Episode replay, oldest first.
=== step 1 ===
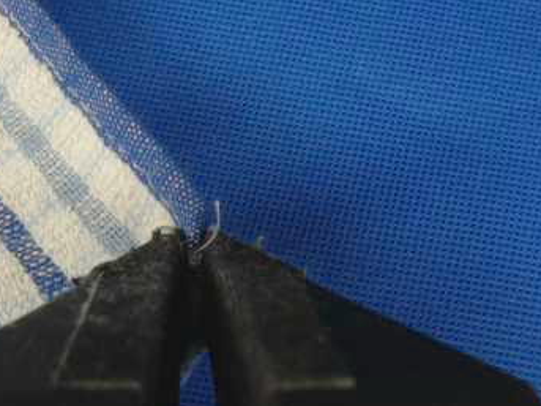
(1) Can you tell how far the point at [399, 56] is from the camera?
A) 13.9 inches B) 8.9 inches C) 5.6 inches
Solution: B)
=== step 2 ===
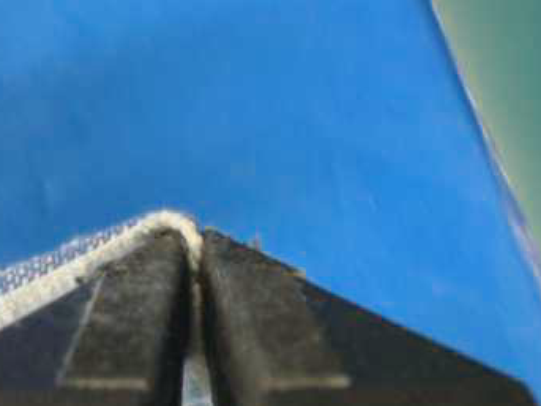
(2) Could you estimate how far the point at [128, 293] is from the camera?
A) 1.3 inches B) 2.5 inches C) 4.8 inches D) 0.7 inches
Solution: C)
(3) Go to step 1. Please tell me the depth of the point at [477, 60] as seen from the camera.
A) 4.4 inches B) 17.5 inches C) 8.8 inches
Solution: C)
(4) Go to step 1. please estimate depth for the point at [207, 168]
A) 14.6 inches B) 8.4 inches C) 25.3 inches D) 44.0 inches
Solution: B)
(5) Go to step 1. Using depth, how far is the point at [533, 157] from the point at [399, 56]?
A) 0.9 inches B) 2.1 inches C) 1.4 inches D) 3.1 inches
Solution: C)
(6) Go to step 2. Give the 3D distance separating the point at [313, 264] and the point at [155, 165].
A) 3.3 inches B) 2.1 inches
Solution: B)
